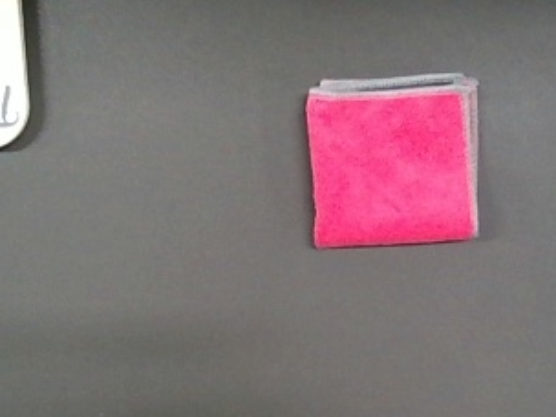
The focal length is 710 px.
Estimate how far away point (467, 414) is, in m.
0.57
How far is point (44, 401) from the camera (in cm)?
58.0
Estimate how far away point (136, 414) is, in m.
0.58
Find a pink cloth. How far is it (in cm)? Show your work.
Position in the image: (394, 141)
Edges: (311, 165), (476, 157)
Size in pixels = √((476 − 311)² + (165 − 157)²) = 165 px
Physical size ≈ 11.9 cm
Depth = focal length × physical size / size in pixels = 710 × 11.9 / 165 = 51.2 cm
